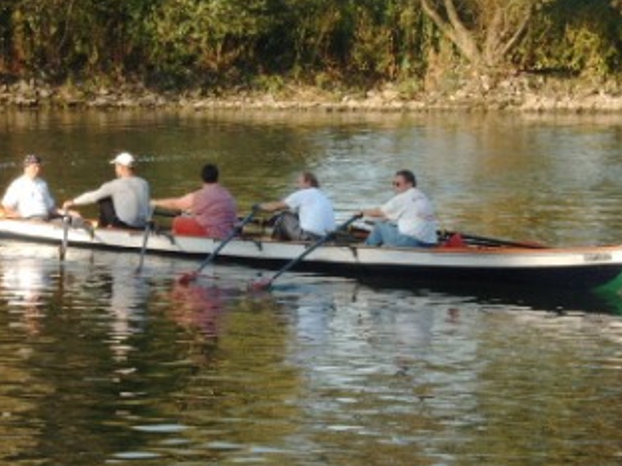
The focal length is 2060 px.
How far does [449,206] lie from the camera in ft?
123

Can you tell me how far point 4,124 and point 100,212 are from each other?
27.8 meters

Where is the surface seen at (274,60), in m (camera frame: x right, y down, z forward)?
(-1.27, -5.91, 70.75)

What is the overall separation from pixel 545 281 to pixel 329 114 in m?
38.3

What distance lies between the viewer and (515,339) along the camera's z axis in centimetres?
2317

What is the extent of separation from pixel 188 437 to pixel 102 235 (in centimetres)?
1338

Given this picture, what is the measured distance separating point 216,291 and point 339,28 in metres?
43.7

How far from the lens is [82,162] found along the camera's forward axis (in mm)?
45604

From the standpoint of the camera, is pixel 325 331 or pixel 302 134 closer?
pixel 325 331

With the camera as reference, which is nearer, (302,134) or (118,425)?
(118,425)

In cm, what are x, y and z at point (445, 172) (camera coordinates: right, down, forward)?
(285, -129, 4394)

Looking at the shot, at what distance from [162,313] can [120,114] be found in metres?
38.7

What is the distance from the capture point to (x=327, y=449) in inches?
668

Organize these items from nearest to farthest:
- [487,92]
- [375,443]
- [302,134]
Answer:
[375,443], [302,134], [487,92]

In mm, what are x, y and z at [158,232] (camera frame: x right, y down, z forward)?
(-2200, -15, 29696)

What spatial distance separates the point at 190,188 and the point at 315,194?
11582 mm

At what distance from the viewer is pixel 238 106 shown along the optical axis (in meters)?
66.9

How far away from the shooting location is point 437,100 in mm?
66171

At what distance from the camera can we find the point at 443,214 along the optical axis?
36.3m

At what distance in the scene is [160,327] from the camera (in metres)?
24.0

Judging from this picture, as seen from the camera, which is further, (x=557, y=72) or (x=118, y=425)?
(x=557, y=72)

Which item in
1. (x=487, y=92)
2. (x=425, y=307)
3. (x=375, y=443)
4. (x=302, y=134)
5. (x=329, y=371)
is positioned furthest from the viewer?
(x=487, y=92)

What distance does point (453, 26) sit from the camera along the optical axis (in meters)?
66.1
